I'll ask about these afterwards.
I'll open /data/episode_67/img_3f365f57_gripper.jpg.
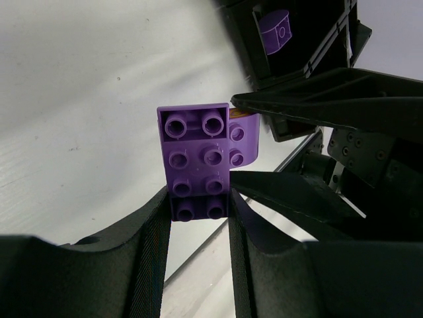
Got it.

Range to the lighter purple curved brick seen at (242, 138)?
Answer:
The camera is separated from the lighter purple curved brick seen at (242, 138) by 14.4 cm.
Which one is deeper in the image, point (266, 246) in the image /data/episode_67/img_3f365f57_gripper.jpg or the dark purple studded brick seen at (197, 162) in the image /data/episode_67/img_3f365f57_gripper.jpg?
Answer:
Between the dark purple studded brick seen at (197, 162) in the image /data/episode_67/img_3f365f57_gripper.jpg and point (266, 246) in the image /data/episode_67/img_3f365f57_gripper.jpg, the greater distance from the camera belongs to the dark purple studded brick seen at (197, 162) in the image /data/episode_67/img_3f365f57_gripper.jpg.
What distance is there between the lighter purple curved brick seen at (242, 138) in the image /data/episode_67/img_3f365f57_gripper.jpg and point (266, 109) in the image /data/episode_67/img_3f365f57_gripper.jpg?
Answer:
A straight line from the lighter purple curved brick seen at (242, 138) in the image /data/episode_67/img_3f365f57_gripper.jpg to point (266, 109) in the image /data/episode_67/img_3f365f57_gripper.jpg would be 2.0 cm long.
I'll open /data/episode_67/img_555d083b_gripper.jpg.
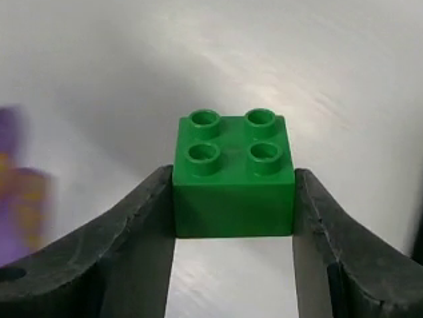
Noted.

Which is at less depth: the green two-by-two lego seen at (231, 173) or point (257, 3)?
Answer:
Of the green two-by-two lego seen at (231, 173) and point (257, 3), the camera is closer to the green two-by-two lego seen at (231, 173).
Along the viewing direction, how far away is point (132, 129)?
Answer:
Point (132, 129) has a depth from the camera of 36.4 cm.
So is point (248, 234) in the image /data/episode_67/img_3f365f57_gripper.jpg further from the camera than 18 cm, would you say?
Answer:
no
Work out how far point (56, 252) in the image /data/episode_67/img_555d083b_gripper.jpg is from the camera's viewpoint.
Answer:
The camera is separated from point (56, 252) in the image /data/episode_67/img_555d083b_gripper.jpg by 9.1 cm.
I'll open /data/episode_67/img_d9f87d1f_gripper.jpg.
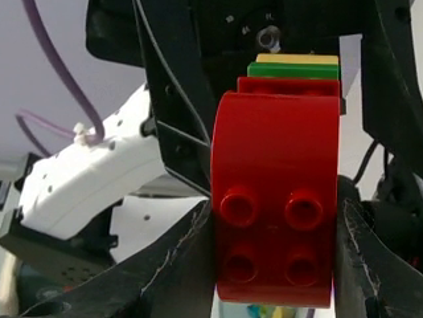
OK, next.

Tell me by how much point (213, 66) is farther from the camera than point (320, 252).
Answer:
From the viewpoint, point (213, 66) is farther than point (320, 252) by approximately 12.0 cm.
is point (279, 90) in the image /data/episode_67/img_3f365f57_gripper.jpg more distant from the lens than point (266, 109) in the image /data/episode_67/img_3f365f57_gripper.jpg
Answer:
yes
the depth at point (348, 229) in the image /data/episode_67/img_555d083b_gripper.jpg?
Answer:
The photo places point (348, 229) in the image /data/episode_67/img_555d083b_gripper.jpg at a depth of 9.8 cm.
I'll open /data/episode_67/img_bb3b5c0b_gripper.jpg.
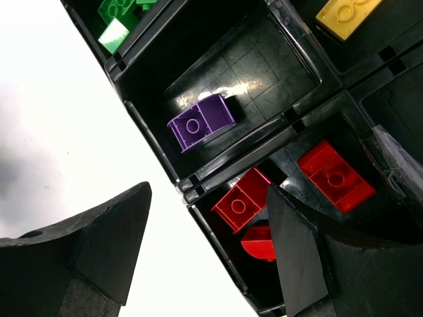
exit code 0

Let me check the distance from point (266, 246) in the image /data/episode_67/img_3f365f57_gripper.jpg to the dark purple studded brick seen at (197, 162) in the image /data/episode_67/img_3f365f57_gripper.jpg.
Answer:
The distance separating point (266, 246) in the image /data/episode_67/img_3f365f57_gripper.jpg and the dark purple studded brick seen at (197, 162) in the image /data/episode_67/img_3f365f57_gripper.jpg is roughly 6.0 cm.
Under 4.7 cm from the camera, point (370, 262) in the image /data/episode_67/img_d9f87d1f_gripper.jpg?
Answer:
no
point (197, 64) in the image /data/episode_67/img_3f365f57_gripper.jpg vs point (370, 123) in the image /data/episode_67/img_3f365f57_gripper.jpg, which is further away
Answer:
Out of point (197, 64) in the image /data/episode_67/img_3f365f57_gripper.jpg and point (370, 123) in the image /data/episode_67/img_3f365f57_gripper.jpg, the one further from the camera is point (197, 64) in the image /data/episode_67/img_3f365f57_gripper.jpg.
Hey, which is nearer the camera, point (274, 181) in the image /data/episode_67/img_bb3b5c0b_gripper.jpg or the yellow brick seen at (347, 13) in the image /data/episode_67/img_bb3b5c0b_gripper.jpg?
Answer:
Of point (274, 181) in the image /data/episode_67/img_bb3b5c0b_gripper.jpg and the yellow brick seen at (347, 13) in the image /data/episode_67/img_bb3b5c0b_gripper.jpg, the one in front from the camera's view is the yellow brick seen at (347, 13) in the image /data/episode_67/img_bb3b5c0b_gripper.jpg.
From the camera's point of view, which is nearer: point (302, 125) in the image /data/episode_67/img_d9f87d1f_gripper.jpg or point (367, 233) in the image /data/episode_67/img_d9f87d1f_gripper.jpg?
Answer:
In the depth comparison of point (302, 125) in the image /data/episode_67/img_d9f87d1f_gripper.jpg and point (367, 233) in the image /data/episode_67/img_d9f87d1f_gripper.jpg, the closer one is point (367, 233) in the image /data/episode_67/img_d9f87d1f_gripper.jpg.
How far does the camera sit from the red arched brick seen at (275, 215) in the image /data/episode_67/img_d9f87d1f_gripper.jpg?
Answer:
In camera coordinates, the red arched brick seen at (275, 215) in the image /data/episode_67/img_d9f87d1f_gripper.jpg has a depth of 13.3 cm.
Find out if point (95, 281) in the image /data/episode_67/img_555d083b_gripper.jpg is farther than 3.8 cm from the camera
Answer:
yes
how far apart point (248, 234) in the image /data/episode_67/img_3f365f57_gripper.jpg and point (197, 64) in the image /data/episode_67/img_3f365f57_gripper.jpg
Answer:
The direct distance between point (248, 234) in the image /data/episode_67/img_3f365f57_gripper.jpg and point (197, 64) in the image /data/episode_67/img_3f365f57_gripper.jpg works out to 26.9 cm.
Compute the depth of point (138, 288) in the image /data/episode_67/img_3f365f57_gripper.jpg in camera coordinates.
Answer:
Looking through the camera, point (138, 288) in the image /data/episode_67/img_3f365f57_gripper.jpg is about 7.9 cm away.
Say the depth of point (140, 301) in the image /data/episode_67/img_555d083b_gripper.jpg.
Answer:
The camera is separated from point (140, 301) in the image /data/episode_67/img_555d083b_gripper.jpg by 10.4 cm.
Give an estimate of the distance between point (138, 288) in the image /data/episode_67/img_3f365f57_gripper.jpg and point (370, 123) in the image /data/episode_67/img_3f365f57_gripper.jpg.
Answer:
Point (370, 123) in the image /data/episode_67/img_3f365f57_gripper.jpg lies at a distance from point (138, 288) in the image /data/episode_67/img_3f365f57_gripper.jpg of about 11.5 cm.
